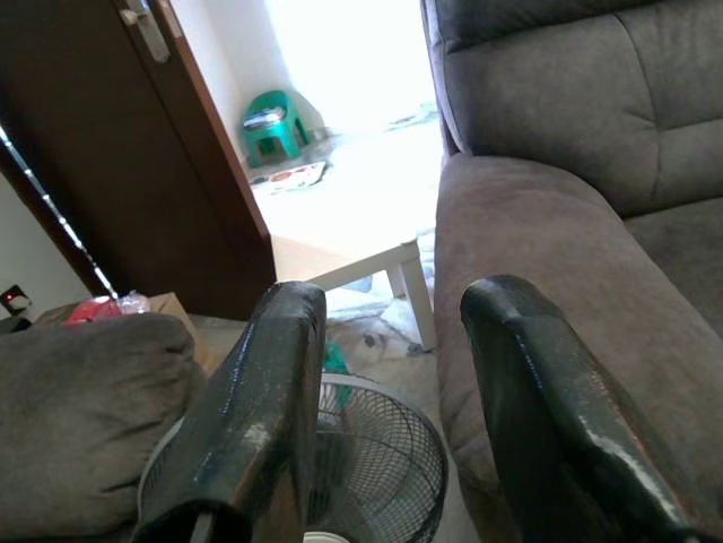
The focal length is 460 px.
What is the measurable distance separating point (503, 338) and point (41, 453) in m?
0.603

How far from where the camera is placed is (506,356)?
0.076m

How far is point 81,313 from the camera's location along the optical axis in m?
0.878

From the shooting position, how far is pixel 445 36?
2.612 ft

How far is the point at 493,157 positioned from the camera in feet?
2.608

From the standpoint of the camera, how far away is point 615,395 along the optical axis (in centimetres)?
6.1

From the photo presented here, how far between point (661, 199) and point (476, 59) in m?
0.389

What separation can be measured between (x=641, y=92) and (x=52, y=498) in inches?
37.73

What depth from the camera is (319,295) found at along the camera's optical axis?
0.318 ft

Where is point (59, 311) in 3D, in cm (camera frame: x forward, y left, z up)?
(98.3, 65.7, -9.9)

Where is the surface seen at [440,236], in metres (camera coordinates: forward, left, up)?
(0.666, -0.111, 0.043)

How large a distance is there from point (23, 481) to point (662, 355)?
0.650 metres

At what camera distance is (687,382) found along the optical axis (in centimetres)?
35.7

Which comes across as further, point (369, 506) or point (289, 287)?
point (369, 506)

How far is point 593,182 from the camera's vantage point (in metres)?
0.758

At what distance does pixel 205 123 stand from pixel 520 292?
1.177 meters

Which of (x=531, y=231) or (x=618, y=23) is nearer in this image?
(x=531, y=231)

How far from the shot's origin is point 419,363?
1.182 meters

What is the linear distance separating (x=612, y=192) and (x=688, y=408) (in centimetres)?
50.7

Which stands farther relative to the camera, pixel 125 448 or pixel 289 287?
pixel 125 448

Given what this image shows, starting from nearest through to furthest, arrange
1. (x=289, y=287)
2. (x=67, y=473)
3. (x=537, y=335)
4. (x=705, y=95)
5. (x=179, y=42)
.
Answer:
(x=537, y=335) < (x=289, y=287) < (x=67, y=473) < (x=705, y=95) < (x=179, y=42)

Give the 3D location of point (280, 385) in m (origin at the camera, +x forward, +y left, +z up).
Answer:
(0.062, 0.011, -0.016)

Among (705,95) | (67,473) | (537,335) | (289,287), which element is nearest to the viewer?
(537,335)
